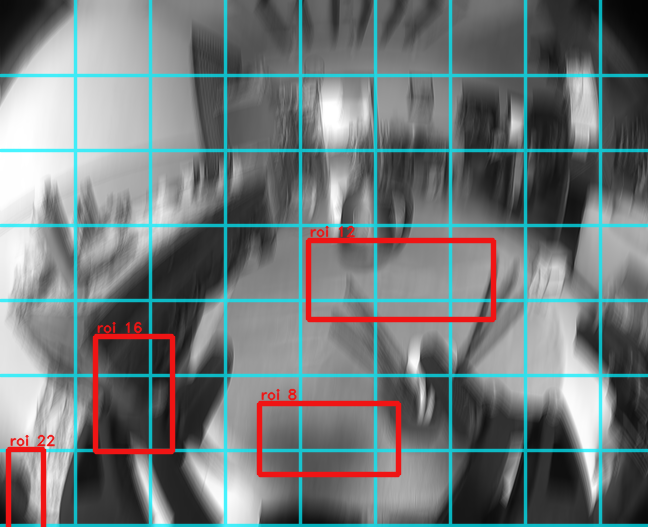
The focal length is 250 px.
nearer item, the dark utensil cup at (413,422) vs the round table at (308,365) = the dark utensil cup
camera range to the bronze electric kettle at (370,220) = 66.2 cm
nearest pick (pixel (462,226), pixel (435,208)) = pixel (462,226)
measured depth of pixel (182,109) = 166.6 cm
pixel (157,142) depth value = 142.5 cm
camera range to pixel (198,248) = 56.6 cm
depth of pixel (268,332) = 49.9 cm
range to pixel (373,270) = 66.5 cm
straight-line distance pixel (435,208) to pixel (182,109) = 318.0 cm
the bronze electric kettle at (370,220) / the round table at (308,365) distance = 42.4 cm
